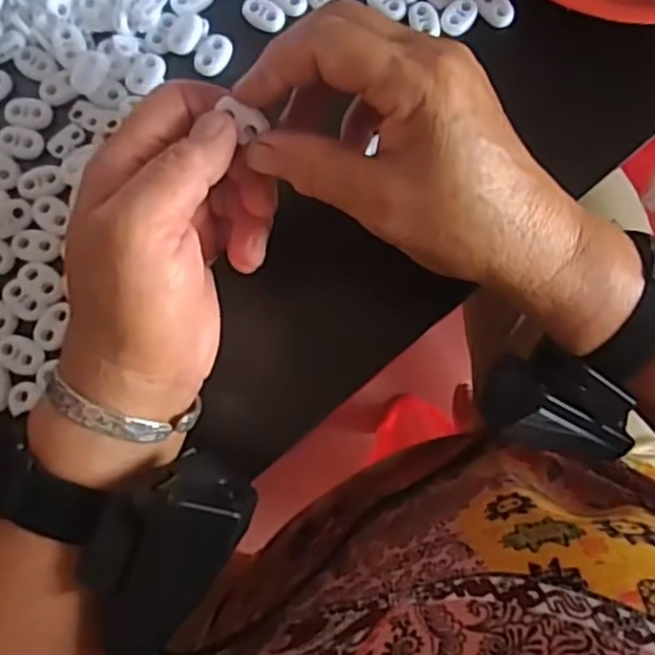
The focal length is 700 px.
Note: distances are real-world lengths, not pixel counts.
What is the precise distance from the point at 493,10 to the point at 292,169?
165mm

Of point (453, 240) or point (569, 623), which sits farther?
point (453, 240)

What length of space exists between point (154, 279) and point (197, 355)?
0.049 meters

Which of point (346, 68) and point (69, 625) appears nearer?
point (346, 68)

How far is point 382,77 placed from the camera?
0.228 meters

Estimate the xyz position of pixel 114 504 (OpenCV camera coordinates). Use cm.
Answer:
(-7.0, 5.8, 25.7)

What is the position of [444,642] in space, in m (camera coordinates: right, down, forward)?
(0.037, 0.094, 0.224)

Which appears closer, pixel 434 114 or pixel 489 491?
pixel 434 114

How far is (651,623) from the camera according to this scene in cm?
20.1

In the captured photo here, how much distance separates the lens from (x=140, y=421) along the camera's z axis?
0.264 m

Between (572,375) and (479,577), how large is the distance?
0.087 m

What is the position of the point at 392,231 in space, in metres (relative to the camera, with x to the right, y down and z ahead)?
(0.024, -0.035, 0.249)

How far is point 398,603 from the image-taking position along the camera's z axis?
25.5 cm

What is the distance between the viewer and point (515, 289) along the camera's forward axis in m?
0.258

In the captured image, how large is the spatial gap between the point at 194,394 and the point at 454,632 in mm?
132

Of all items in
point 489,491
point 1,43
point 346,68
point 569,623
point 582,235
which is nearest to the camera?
point 569,623

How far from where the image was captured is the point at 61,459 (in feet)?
0.851

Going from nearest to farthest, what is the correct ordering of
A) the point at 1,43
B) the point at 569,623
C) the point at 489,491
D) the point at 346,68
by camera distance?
the point at 569,623 < the point at 346,68 < the point at 489,491 < the point at 1,43

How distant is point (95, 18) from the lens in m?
0.357

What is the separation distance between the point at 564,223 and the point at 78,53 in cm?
25.4

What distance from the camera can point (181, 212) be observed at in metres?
0.249

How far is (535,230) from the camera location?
0.245m

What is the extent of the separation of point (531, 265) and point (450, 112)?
0.065 metres
